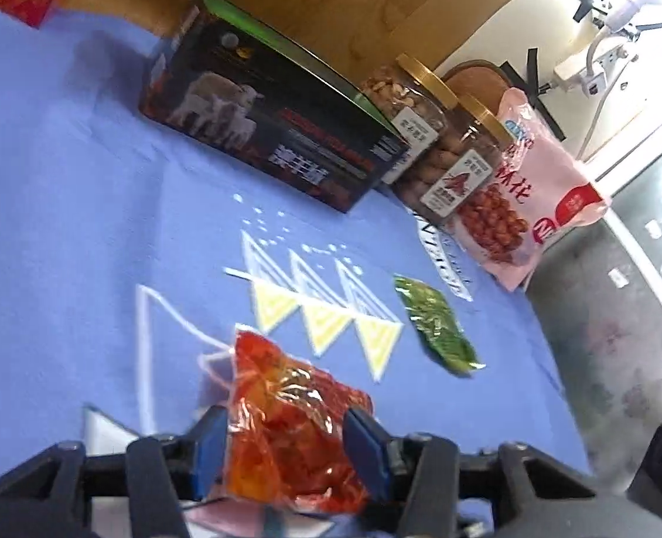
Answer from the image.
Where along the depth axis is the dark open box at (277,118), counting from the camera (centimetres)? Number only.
29.3

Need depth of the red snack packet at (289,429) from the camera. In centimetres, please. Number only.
14.5

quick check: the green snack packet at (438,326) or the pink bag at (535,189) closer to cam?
green snack packet

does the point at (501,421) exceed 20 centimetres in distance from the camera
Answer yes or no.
Yes.

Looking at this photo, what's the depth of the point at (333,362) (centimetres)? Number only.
22.9

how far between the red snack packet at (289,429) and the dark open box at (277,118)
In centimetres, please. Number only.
22.0

